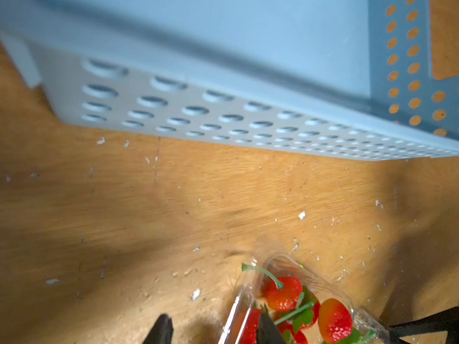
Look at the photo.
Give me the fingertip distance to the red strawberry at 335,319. Approximately 0.131m.
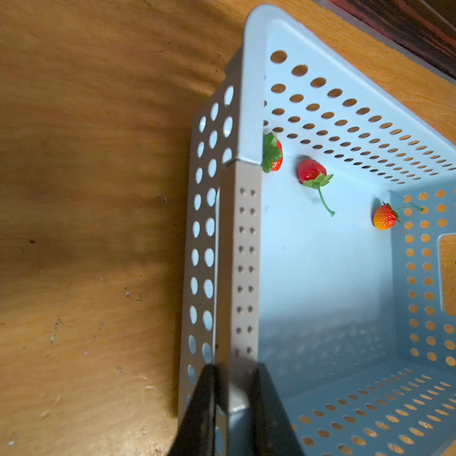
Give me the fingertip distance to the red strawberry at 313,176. Approximately 0.171m.
